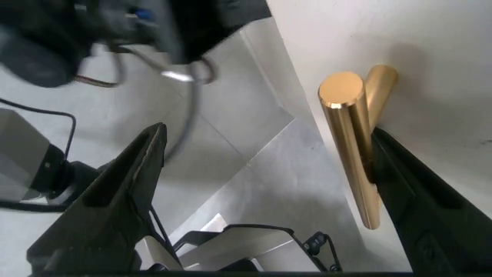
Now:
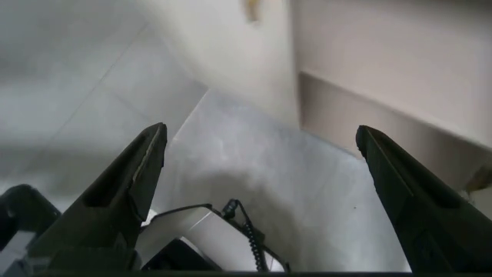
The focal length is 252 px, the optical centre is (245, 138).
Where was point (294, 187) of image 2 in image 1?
[384, 260]
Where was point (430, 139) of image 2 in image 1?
out of view
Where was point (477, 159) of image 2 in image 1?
out of view
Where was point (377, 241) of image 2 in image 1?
out of view
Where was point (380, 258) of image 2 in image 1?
out of view
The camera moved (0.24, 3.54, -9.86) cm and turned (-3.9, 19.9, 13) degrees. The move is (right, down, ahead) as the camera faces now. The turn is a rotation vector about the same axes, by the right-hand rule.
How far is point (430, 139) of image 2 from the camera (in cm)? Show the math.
Same point in image 1: out of view, so can't triangulate
Estimated depth ≈ 64.6 cm
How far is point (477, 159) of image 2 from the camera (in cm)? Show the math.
Same point in image 1: out of view, so can't triangulate
Estimated depth ≈ 59.7 cm
